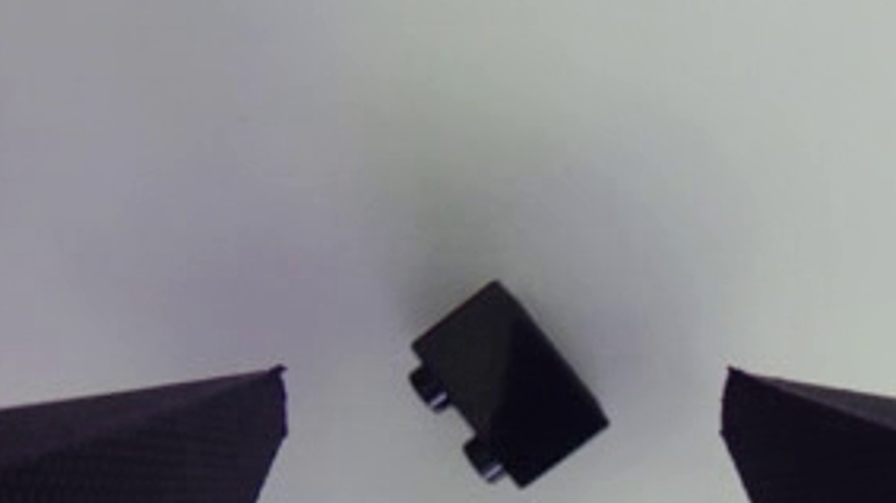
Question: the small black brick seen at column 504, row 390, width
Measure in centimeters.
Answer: Around 2.0 centimeters.

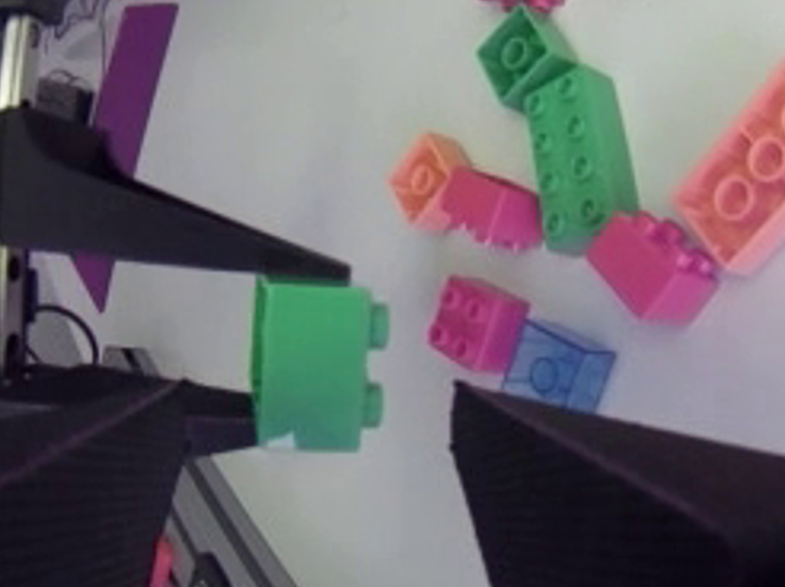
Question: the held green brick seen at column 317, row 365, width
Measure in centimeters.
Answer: Around 2.5 centimeters.

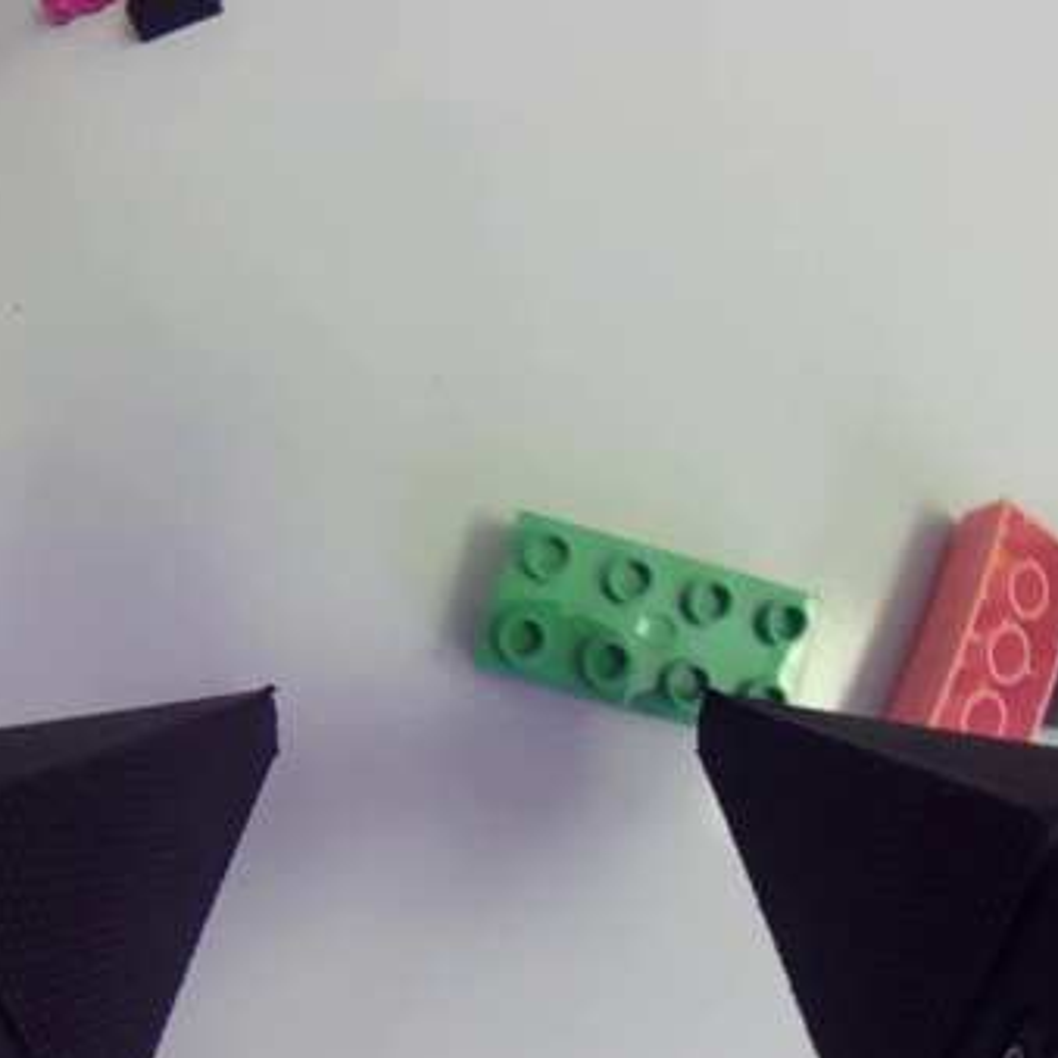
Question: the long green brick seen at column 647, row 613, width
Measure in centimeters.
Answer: Around 3.1 centimeters.

